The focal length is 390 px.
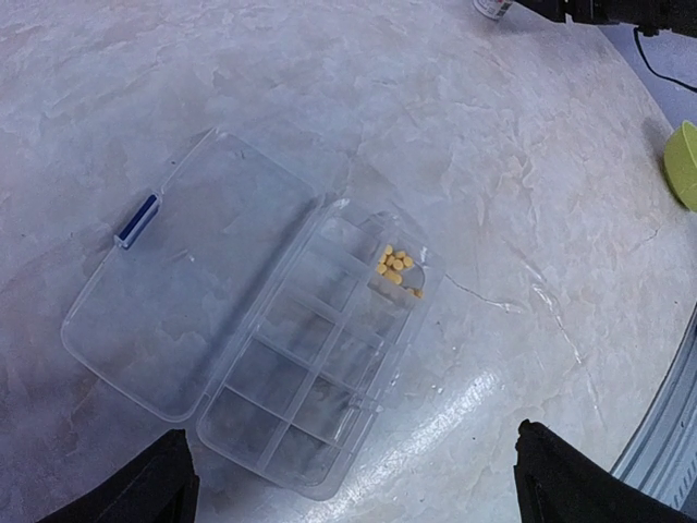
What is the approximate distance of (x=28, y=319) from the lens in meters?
0.137

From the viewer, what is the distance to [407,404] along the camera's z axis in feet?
0.584

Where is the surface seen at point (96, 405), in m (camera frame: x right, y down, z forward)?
(-0.113, 0.064, 0.138)

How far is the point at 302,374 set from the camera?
169 millimetres

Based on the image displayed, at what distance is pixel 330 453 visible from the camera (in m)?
0.161

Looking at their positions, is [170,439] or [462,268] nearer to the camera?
[170,439]

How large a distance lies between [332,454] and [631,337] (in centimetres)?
23.9

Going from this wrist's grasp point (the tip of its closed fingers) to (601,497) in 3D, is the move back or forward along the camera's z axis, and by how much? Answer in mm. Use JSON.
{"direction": "back", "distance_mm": 41}

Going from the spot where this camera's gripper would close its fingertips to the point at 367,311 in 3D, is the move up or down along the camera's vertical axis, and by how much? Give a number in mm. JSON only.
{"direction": "up", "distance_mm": 27}

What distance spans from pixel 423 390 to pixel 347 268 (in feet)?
0.235

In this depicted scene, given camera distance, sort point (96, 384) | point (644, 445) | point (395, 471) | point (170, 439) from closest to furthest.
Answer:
point (170, 439) < point (96, 384) < point (395, 471) < point (644, 445)

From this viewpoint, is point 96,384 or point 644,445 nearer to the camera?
point 96,384

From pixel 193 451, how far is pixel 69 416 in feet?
0.201

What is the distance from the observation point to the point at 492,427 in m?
0.186

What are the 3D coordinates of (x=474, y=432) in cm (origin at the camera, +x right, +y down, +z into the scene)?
(6.6, 9.0, 18.3)

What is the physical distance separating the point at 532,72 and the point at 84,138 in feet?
1.150

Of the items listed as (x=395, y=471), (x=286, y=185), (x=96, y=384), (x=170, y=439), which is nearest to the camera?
(x=170, y=439)

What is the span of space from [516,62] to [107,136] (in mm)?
323

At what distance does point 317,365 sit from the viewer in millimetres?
172

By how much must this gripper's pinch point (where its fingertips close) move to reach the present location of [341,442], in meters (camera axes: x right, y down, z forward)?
(-0.005, 0.032, 0.070)

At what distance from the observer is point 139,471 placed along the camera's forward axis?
6.8cm

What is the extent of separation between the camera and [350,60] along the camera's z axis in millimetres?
233

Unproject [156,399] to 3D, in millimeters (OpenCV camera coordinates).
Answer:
(-85, 60, 147)

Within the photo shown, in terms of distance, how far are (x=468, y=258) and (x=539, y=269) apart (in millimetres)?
56

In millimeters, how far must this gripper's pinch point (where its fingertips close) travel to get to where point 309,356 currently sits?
81

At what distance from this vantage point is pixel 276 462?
0.504ft
